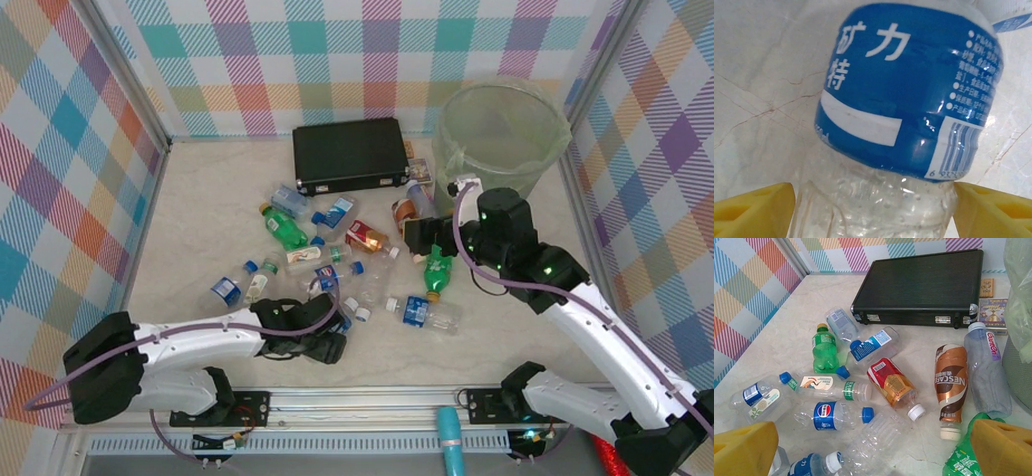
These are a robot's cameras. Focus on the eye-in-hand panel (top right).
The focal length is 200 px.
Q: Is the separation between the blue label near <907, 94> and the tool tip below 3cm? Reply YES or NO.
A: NO
